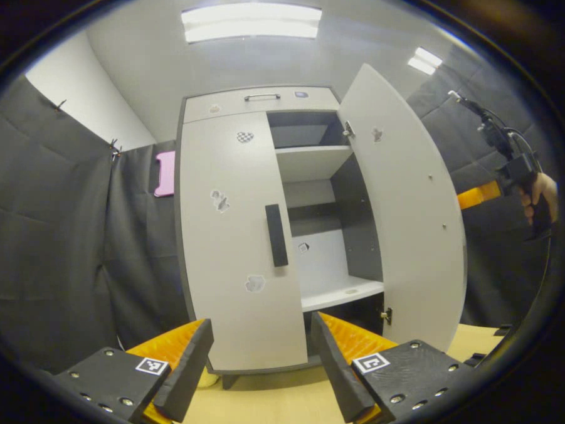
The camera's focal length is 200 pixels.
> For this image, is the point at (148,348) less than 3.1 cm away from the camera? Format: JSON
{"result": false}
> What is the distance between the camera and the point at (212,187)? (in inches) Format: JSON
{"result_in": 18.6}
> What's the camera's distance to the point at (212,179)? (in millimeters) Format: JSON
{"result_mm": 479}
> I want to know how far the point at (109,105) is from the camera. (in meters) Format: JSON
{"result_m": 1.217}
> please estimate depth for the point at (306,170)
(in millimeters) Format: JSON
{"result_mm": 721}
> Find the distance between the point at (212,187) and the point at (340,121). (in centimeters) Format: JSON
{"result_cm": 47.5}
